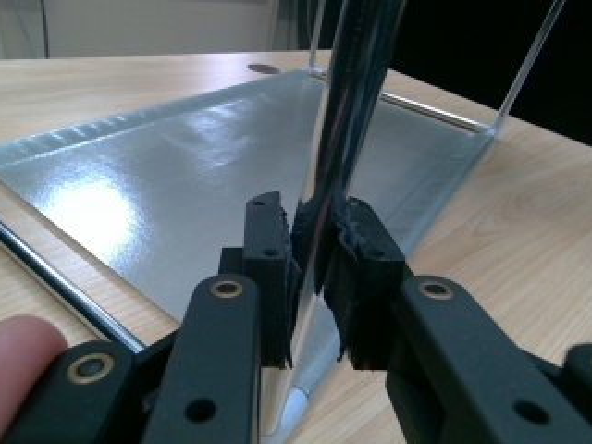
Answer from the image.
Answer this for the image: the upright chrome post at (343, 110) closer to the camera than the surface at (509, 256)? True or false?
True
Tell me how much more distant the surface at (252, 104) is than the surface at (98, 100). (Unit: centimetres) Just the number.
6.3
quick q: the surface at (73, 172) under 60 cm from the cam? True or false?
True
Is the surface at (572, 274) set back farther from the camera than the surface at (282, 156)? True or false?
False
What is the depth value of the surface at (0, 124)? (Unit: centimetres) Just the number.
30.9
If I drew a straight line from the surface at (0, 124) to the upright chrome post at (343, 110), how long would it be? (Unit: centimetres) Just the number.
34.5
